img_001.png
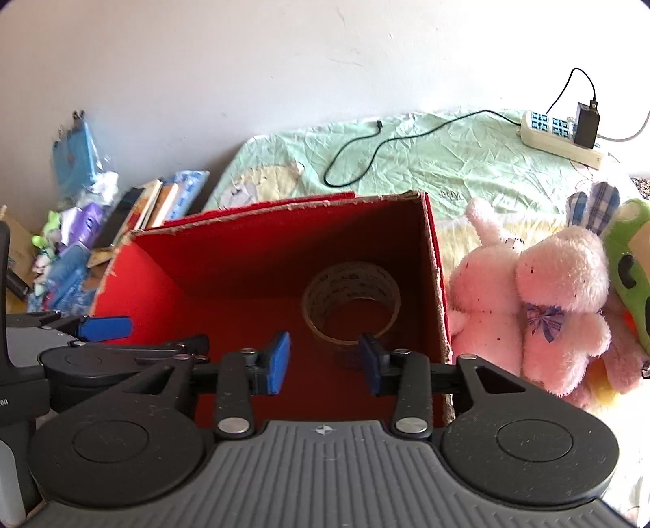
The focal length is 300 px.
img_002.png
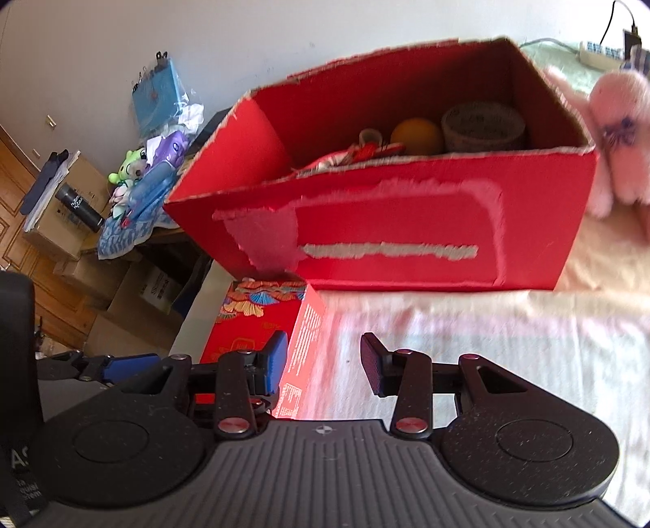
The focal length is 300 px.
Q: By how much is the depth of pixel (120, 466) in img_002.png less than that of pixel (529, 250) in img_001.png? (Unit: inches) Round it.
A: 5 inches
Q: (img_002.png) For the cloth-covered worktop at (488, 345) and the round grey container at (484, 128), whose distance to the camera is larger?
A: The round grey container
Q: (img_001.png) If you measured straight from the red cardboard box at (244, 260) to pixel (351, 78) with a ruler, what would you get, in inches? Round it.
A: Around 16 inches
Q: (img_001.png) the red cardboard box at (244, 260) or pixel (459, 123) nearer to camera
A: The red cardboard box at (244, 260)
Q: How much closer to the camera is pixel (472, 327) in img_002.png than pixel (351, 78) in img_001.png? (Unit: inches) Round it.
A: 10 inches
